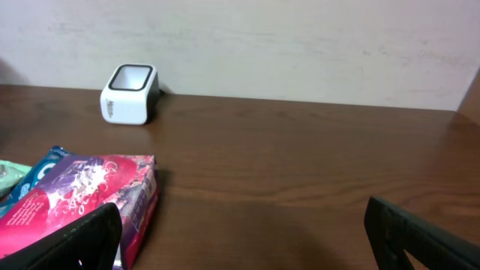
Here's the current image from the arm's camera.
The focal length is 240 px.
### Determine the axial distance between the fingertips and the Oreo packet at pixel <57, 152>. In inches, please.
I'd say 8.8 inches.

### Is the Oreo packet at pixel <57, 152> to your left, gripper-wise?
yes

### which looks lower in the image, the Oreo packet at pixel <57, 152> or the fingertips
The fingertips are lower in the image.

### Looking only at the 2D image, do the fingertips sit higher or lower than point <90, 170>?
In the 2D image, the fingertips appear lower than point <90, 170>.

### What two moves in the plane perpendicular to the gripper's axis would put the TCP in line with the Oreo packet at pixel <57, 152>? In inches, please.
Shift 10.0 inches left and 3.7 inches down.

